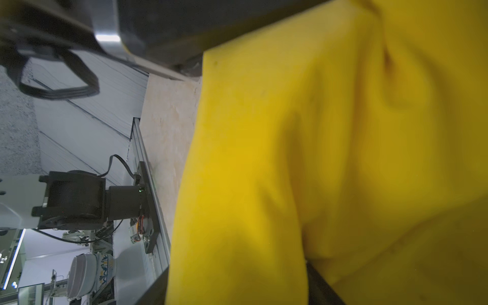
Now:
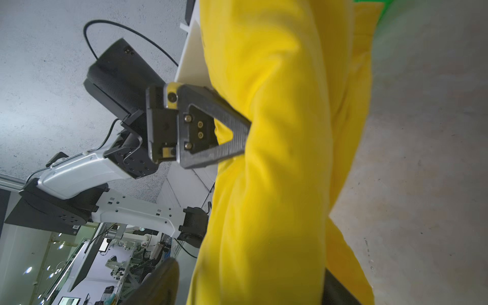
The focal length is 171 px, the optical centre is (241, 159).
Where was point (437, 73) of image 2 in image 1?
out of view
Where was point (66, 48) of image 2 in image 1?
out of view
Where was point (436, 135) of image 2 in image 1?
out of view
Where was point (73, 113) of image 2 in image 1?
out of view
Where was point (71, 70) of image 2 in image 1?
out of view
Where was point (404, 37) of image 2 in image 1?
out of view
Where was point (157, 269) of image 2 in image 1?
on the gripper
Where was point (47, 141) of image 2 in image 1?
out of view
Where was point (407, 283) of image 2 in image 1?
out of view
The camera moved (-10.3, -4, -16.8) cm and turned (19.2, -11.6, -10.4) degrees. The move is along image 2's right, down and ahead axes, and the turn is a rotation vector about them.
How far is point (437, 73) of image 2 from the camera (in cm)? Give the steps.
Same point in image 1: out of view, so can't triangulate
Depth by eye ≈ 22.5 cm
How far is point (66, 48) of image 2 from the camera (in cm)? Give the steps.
Same point in image 1: out of view, so can't triangulate
Depth by eye ≈ 47.6 cm
